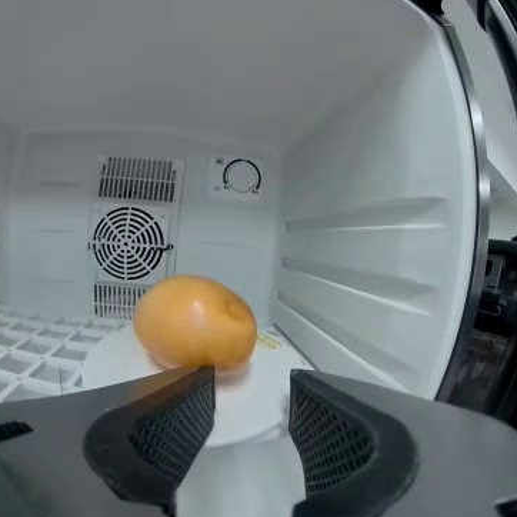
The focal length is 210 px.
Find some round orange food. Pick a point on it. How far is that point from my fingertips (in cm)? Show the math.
Where the fingertips would meet: at (233, 367), depth ~ 10.7 cm
Round orange food: at (190, 320), depth ~ 11.2 cm
Forward = object depth - fingertip depth = 11.2 - 10.7 = 0.5 cm
Right of the fingertips ~ -2.3 cm
Down from the fingertips ~ -2.3 cm
Distance = sqrt(forward**2 + right**2 + down**2) = sqrt(0.5**2 + (-2.3)**2 + (-2.3)**2) = 3.3 cm
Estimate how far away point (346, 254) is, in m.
0.145
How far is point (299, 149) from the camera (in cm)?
21.7
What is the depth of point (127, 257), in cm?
23.0
